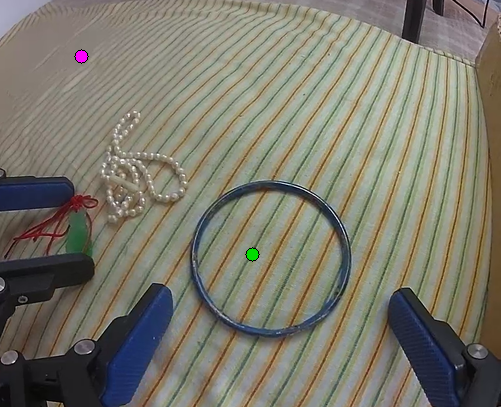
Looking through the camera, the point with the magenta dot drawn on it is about 8.9 inches away.
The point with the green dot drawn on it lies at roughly 5.0 inches from the camera.
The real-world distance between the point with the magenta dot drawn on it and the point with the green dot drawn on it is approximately 9.9 inches.
